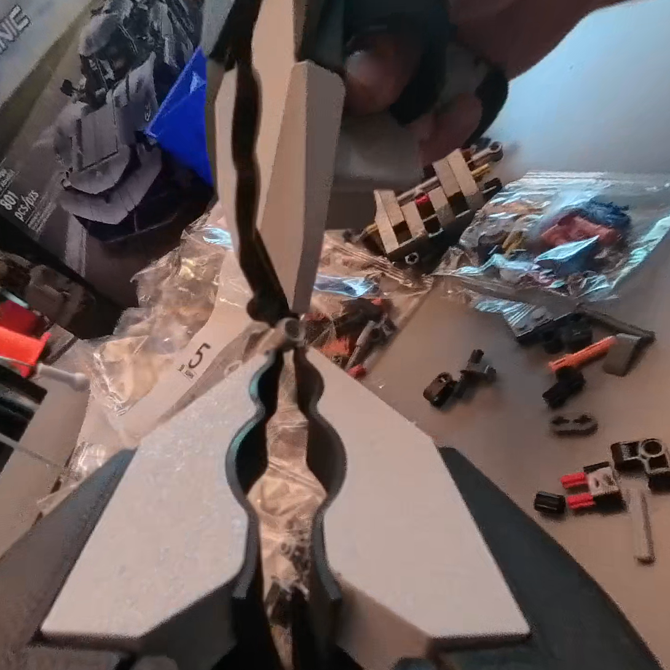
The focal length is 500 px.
Q1. In the actual world, point column 584, row 369 is how far from point column 13, row 464? (Unit: cm) Answer in a sentence.
A1. The distance from point column 584, row 369 to point column 13, row 464 is 56.4 cm.

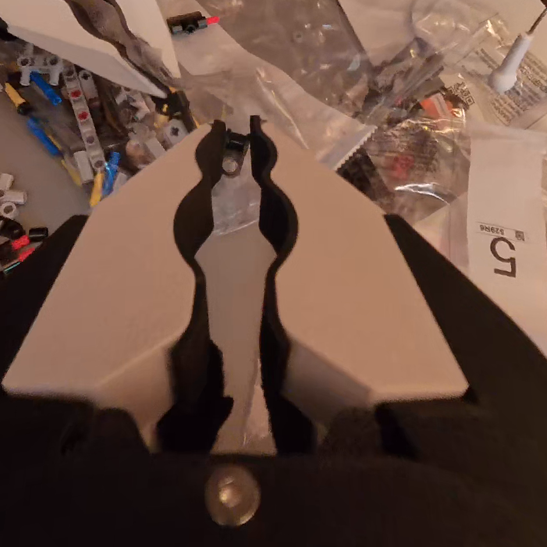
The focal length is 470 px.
Q2. In the actual world, point column 70, row 279 is how far from point column 429, row 501? (Unit: cm) Answer in a sentence.
A2. The distance from point column 70, row 279 to point column 429, row 501 is 5.9 cm.

